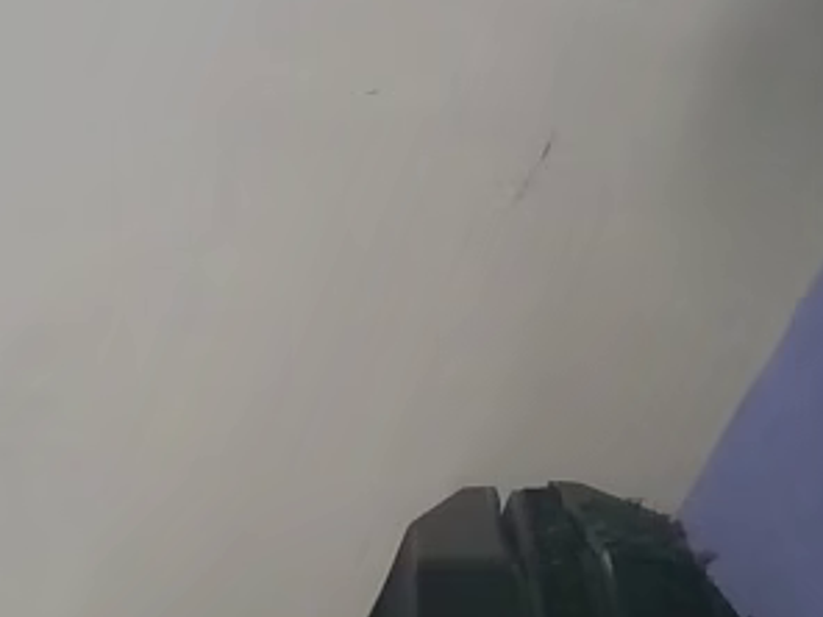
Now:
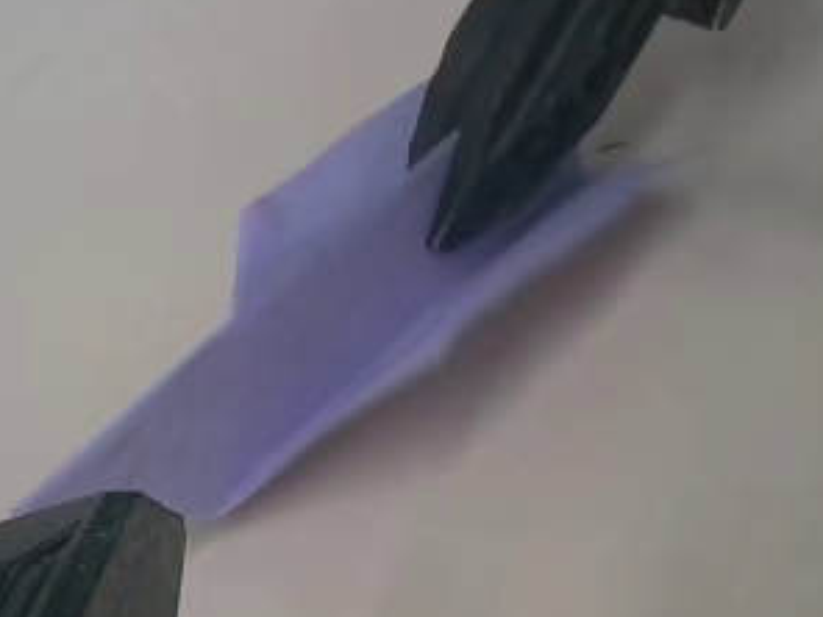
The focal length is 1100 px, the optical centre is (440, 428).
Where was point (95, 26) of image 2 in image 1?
out of view
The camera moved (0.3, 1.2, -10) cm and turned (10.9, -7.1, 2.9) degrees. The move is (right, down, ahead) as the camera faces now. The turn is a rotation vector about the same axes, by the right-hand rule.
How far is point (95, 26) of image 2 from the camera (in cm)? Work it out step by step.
Match in image 1: out of view, so can't triangulate
Estimated depth ≈ 37.6 cm
